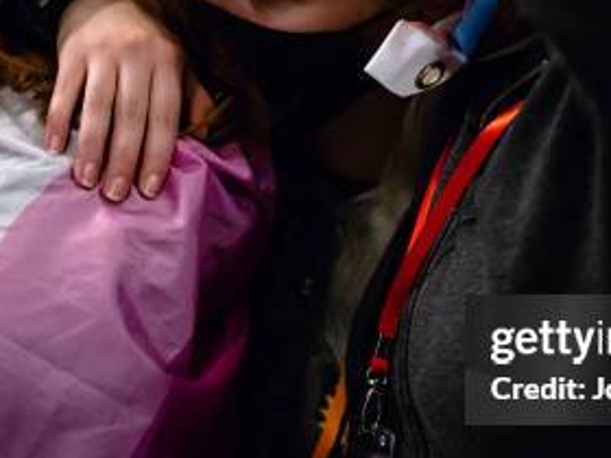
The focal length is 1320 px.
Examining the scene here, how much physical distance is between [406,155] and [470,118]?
4.5 inches

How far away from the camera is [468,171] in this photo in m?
0.97

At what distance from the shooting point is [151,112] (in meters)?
1.08

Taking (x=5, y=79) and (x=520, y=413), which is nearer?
(x=520, y=413)

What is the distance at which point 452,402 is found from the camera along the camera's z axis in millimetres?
912

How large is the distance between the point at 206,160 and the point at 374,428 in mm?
257

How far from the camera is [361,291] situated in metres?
1.10

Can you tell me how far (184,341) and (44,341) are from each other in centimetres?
11

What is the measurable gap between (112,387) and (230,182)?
21 cm

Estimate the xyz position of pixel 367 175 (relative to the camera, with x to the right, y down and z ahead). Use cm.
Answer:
(6, -5, 118)

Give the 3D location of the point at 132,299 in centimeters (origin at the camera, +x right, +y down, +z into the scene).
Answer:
(-13, 5, 98)

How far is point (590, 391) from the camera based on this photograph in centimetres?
87

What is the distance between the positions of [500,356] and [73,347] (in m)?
0.30

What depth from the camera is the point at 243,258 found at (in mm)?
1094

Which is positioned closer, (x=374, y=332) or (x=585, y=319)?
(x=585, y=319)

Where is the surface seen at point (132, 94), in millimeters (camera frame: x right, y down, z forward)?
(-141, -109, 1076)

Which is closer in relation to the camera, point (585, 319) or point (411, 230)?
point (585, 319)

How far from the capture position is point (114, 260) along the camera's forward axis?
98 cm

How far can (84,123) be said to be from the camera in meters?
1.04

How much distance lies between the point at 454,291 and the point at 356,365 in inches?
5.2

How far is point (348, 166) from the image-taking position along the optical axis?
1.18 meters
